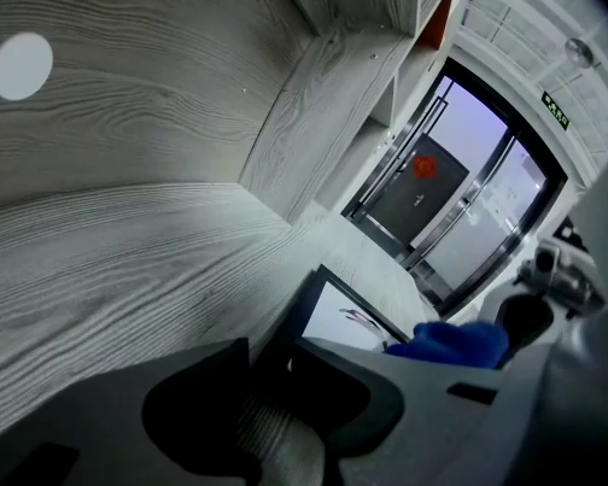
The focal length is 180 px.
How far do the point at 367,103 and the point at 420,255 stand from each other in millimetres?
3470

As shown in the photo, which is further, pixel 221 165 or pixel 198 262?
pixel 221 165

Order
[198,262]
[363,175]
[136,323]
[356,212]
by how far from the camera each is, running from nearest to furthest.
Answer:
1. [136,323]
2. [198,262]
3. [363,175]
4. [356,212]

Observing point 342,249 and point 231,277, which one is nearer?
point 231,277

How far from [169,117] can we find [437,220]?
3820 mm

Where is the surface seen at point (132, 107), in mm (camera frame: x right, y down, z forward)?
(-148, -129, 100)

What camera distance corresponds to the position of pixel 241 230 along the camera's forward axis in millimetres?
199

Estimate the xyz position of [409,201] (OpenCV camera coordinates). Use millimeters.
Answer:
(1941, -755, 3191)

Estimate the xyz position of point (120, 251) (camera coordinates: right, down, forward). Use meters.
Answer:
(-0.128, 0.004, 0.089)

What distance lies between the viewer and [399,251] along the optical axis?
348.5 centimetres

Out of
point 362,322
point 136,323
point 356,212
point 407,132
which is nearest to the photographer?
point 136,323

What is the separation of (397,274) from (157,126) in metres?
0.54

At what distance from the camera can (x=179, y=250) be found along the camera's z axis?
125 millimetres

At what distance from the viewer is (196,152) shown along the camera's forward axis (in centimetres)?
19.7

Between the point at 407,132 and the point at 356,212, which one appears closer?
the point at 407,132

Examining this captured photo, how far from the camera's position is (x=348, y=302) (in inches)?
7.73

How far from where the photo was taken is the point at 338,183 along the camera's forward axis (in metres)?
0.49

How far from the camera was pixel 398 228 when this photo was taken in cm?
339.8

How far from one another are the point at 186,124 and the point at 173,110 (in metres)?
0.03

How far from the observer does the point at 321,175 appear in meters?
0.25

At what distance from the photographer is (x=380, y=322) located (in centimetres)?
20.3

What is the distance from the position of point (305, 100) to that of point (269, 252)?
225mm

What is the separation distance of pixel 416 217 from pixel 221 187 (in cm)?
370.9
